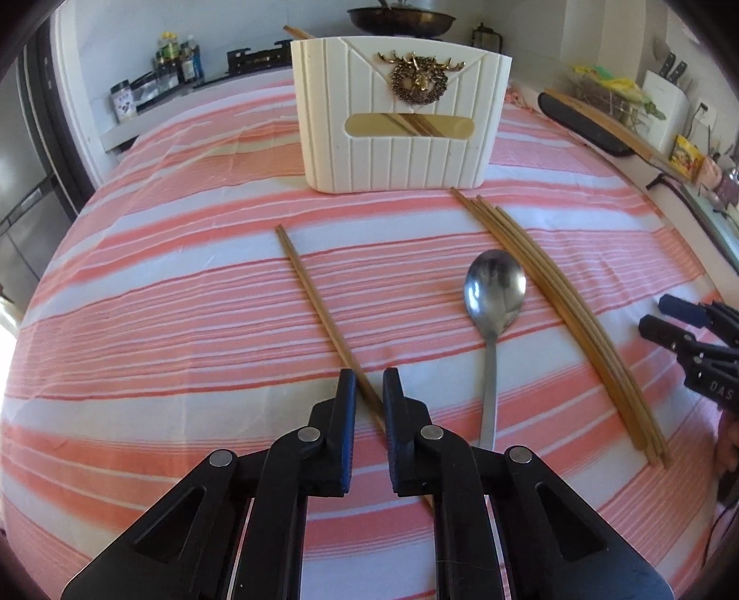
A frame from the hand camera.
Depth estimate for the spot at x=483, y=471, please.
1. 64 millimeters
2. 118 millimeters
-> 1. 64 millimeters
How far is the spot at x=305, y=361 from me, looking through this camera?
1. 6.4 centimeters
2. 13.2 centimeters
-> 2. 13.2 centimeters
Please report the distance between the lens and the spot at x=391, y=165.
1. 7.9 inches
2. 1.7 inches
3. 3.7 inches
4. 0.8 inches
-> 1. 7.9 inches
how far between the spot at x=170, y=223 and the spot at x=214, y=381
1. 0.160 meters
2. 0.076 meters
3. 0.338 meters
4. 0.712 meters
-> 1. 0.160 meters
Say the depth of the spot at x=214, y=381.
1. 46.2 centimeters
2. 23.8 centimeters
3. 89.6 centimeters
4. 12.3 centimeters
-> 4. 12.3 centimeters
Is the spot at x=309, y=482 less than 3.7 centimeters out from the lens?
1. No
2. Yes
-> 1. No
